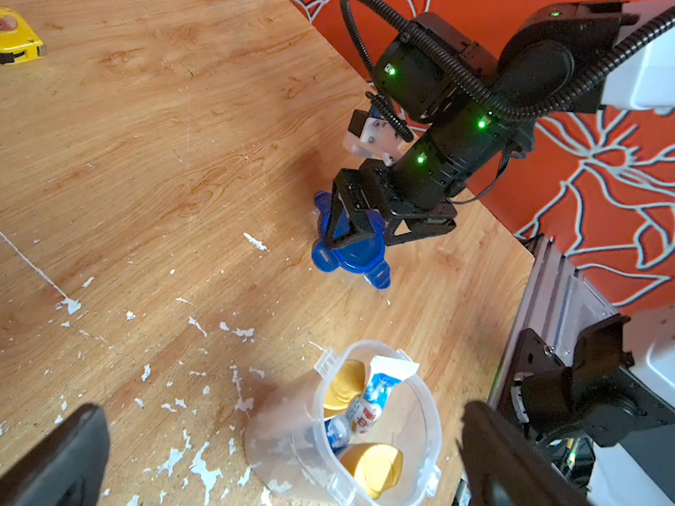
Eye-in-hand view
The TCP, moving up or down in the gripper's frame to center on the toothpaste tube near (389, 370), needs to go 0.10 m down.
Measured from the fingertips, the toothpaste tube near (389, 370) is 0.15 m away.
